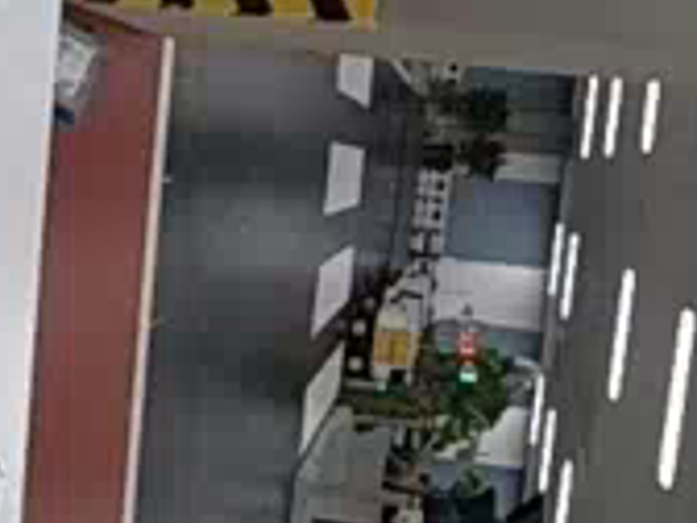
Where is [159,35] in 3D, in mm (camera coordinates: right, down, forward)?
(-588, -707, 2783)

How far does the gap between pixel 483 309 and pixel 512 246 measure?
3.280 ft

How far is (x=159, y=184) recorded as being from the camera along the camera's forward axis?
304.5cm

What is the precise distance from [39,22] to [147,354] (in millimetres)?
2744

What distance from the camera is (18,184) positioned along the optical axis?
1.724 ft

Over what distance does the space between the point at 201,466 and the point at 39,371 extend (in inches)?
69.99

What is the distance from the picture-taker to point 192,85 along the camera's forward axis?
11.137 ft

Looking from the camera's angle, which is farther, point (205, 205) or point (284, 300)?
point (284, 300)

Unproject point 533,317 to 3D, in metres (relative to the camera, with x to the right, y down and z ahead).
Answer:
(2.665, 0.800, 13.010)

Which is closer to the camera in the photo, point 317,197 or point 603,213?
point 317,197

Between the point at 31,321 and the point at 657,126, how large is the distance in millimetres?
8131

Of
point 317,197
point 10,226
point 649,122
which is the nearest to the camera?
point 10,226

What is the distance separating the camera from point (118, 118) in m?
2.70

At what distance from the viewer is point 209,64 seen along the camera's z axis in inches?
140.19

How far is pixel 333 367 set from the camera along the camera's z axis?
8.16m

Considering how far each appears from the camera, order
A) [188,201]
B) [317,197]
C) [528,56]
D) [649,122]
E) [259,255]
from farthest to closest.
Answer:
[649,122] → [317,197] → [259,255] → [188,201] → [528,56]

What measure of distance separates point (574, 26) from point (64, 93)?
1175 millimetres

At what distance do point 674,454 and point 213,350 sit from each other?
3.78 metres

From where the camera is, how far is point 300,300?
619.1 cm

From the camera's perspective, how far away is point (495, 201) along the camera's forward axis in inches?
514.41

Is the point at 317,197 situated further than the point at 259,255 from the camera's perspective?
Yes

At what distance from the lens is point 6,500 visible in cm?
55.8

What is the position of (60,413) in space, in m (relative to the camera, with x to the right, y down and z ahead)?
(-0.814, 0.426, 2.560)
